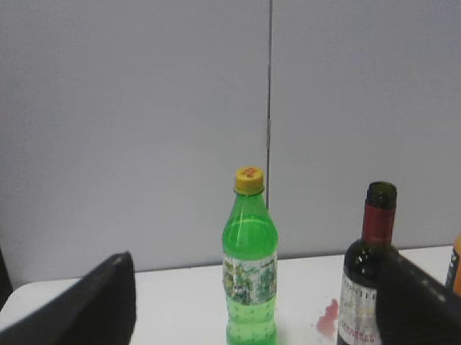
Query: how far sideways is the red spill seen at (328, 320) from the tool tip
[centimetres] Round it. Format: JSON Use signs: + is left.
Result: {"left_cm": -10}
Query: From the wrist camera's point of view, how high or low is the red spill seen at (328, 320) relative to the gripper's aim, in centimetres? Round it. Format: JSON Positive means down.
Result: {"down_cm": 28}
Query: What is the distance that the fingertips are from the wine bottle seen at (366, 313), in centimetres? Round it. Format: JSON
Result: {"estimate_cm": 33}
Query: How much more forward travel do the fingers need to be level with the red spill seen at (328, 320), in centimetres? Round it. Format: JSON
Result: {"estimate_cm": 32}
